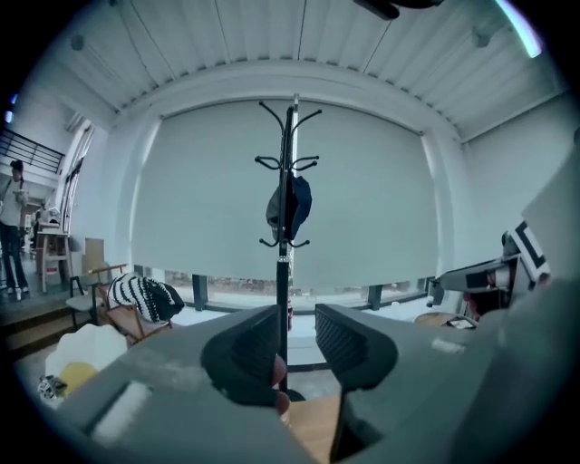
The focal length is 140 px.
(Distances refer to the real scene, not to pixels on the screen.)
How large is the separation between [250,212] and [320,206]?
560 mm

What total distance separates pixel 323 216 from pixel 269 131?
0.917 metres

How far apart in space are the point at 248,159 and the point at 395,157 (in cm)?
148.8

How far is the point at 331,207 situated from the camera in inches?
42.75

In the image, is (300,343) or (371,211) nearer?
(300,343)

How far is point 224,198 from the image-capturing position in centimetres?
102.8

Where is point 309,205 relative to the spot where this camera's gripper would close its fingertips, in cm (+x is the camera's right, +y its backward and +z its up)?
(5.3, -40.6, 16.5)

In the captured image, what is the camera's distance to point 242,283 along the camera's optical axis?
119.9 cm

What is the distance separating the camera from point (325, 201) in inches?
42.69

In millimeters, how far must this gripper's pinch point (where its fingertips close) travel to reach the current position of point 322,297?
1281

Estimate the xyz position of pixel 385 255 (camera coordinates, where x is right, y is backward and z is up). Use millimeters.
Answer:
(843, -1106, -191)

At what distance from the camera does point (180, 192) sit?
100.2 centimetres

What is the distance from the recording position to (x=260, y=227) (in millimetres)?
1040

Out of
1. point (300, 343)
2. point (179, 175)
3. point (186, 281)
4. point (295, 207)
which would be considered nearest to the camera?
point (295, 207)

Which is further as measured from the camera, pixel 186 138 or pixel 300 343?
pixel 186 138

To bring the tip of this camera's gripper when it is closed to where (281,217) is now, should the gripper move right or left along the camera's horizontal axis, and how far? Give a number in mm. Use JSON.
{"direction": "left", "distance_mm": 56}

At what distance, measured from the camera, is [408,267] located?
1.121 meters

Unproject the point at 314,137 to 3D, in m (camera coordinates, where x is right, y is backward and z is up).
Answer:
(0.188, -1.092, 0.893)

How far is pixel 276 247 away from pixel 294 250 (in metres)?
0.143

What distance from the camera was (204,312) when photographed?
1.035 m

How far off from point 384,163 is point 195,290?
2196 millimetres

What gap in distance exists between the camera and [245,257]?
1026mm

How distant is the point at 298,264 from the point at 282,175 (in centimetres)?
70.9

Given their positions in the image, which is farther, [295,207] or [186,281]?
[186,281]

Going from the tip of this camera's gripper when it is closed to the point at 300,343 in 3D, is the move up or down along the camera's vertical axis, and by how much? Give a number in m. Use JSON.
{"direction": "down", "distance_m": 0.728}

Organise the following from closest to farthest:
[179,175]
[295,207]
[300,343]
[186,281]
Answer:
[295,207]
[300,343]
[179,175]
[186,281]

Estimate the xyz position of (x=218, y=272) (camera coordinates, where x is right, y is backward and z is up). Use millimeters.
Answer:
(-608, -1009, -311)
